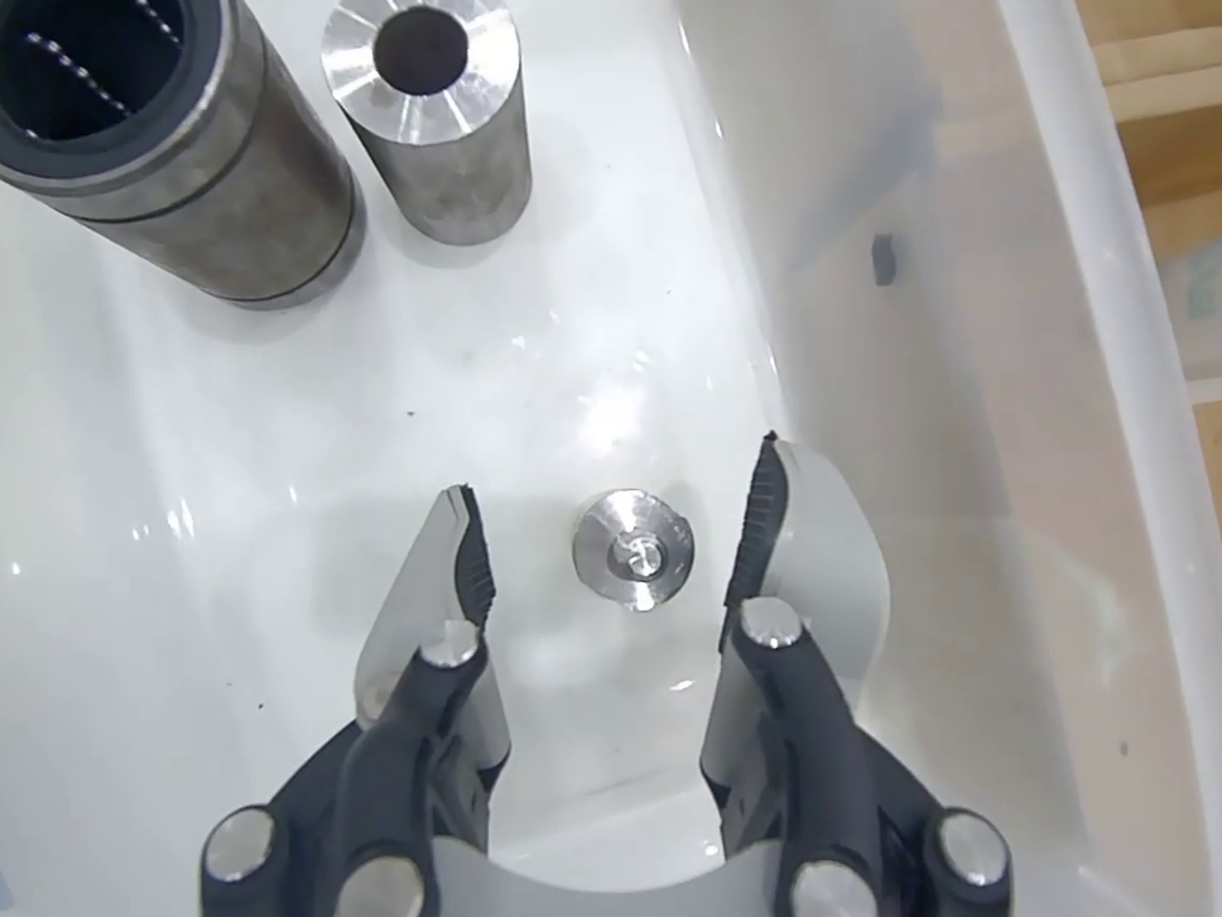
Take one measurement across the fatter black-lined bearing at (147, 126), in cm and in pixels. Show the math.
Real span ~ 4.7 cm
Edges: (35, 198), (271, 48)
Apparent span = sqrt((271 - 35)**2 + (198 - 48)**2) = 280 px
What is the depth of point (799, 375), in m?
0.167
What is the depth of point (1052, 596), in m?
0.101
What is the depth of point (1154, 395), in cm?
7.8
